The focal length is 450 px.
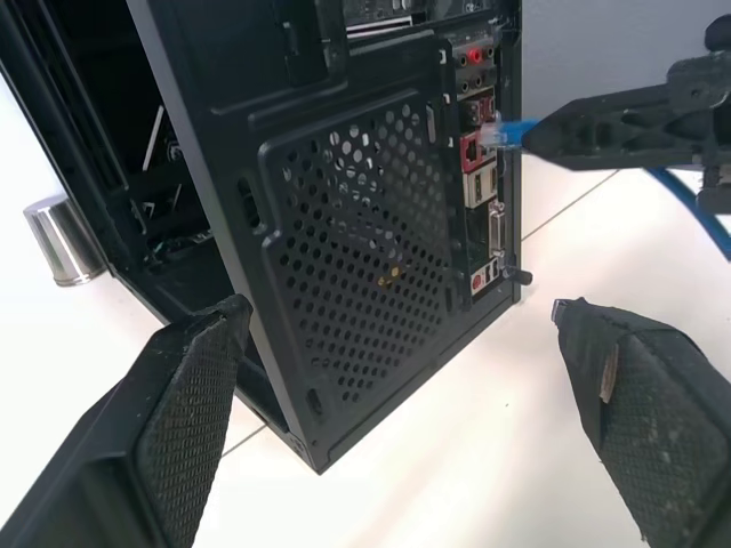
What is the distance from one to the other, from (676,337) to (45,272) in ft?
2.041

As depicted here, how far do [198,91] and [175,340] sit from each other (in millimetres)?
98

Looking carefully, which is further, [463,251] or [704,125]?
[463,251]

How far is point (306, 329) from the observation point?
19.8 cm

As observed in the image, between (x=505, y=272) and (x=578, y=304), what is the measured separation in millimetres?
219

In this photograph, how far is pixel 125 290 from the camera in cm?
45.7

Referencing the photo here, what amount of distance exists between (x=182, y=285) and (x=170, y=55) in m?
0.325

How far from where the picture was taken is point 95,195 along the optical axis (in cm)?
44.4

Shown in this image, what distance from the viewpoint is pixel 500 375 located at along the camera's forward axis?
271 mm

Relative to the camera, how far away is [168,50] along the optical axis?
0.133 meters

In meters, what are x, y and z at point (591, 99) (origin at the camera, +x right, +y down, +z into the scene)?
(0.086, -0.068, 0.170)

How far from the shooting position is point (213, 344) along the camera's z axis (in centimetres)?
8.2

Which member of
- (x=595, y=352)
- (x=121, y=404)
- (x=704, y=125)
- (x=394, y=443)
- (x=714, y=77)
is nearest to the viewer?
(x=121, y=404)

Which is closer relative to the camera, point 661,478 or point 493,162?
point 661,478

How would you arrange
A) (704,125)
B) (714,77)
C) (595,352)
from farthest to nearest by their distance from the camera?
(704,125)
(714,77)
(595,352)

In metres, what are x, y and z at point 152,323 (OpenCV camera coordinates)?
(-0.189, 0.042, 0.398)

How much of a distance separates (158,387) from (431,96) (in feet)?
0.609

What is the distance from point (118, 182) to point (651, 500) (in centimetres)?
49.8

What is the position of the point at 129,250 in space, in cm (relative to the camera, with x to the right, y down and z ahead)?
(-24.6, -2.7, 46.7)

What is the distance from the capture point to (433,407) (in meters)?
0.259

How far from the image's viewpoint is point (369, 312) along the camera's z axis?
22.4 cm

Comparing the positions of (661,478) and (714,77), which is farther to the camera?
(714,77)

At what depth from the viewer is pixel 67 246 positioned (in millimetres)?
468
